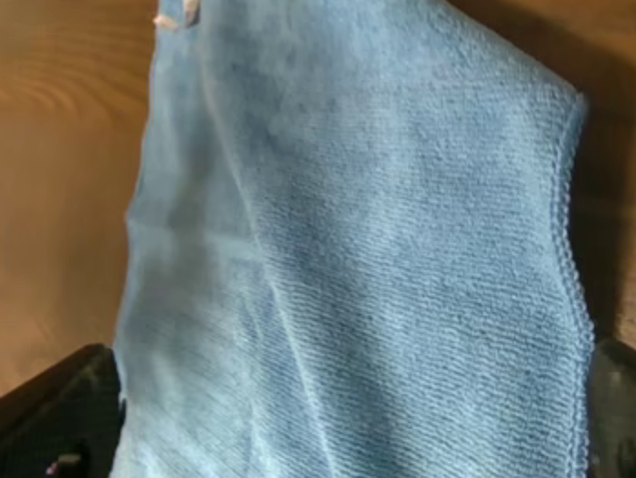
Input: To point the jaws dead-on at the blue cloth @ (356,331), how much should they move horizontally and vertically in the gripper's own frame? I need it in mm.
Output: 4 millimeters to the right, then 65 millimeters down
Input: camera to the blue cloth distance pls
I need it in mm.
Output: Around 207 millimeters
